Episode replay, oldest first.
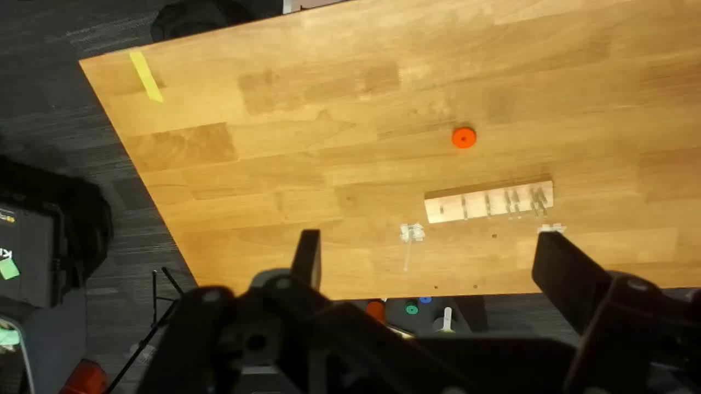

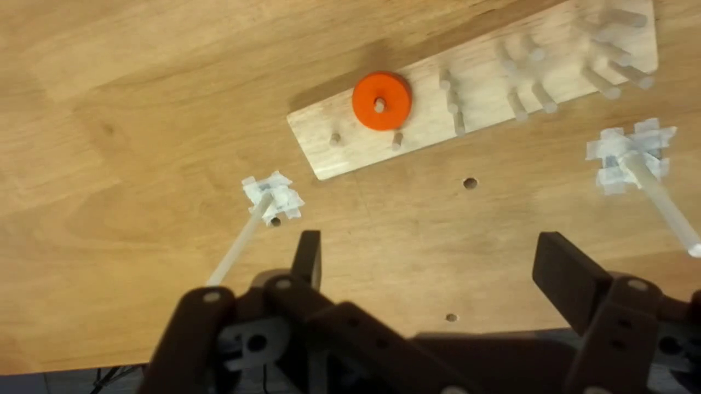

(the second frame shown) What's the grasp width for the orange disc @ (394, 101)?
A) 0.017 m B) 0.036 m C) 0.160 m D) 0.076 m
B
